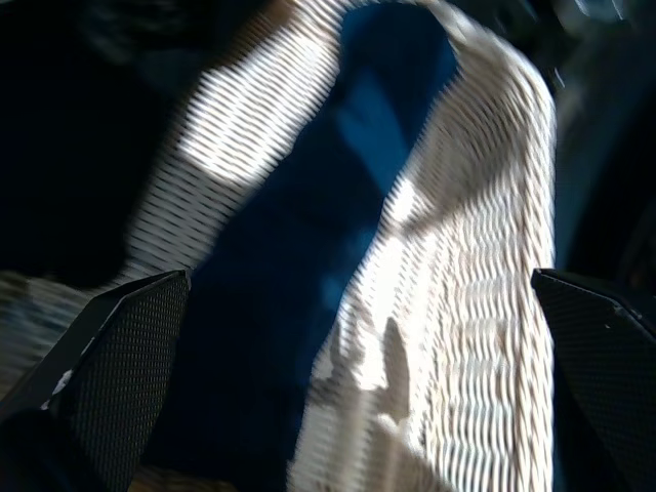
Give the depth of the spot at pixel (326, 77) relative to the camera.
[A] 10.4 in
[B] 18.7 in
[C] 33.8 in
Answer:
[A] 10.4 in
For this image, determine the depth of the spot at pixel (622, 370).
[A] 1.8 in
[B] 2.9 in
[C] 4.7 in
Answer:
[B] 2.9 in
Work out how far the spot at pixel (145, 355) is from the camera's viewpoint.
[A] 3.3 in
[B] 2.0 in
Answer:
[A] 3.3 in
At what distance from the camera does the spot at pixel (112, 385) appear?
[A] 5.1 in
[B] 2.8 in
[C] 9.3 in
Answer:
[B] 2.8 in
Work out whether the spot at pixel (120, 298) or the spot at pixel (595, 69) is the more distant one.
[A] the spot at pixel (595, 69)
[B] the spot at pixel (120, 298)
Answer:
[A] the spot at pixel (595, 69)
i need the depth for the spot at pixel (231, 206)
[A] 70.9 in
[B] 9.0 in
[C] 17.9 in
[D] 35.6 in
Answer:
[B] 9.0 in
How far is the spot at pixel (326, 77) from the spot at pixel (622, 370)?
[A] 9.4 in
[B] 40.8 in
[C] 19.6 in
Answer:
[A] 9.4 in
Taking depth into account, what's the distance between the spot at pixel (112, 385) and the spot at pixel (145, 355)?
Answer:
0.5 in
